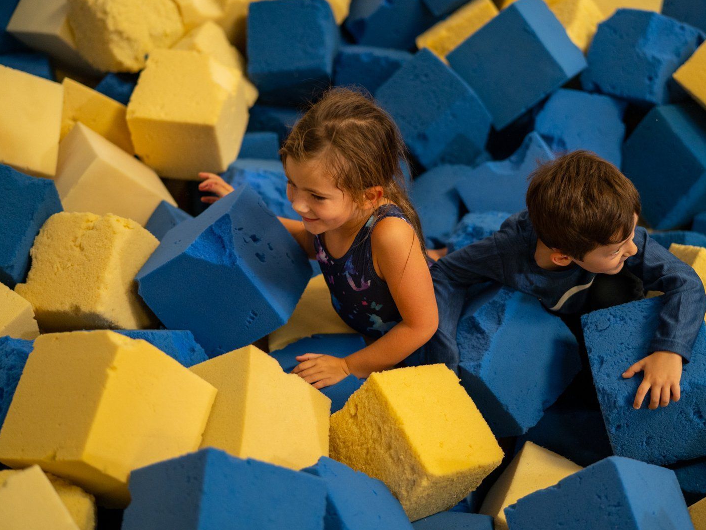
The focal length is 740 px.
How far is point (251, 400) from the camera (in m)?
1.677
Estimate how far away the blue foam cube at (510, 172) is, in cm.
267.6
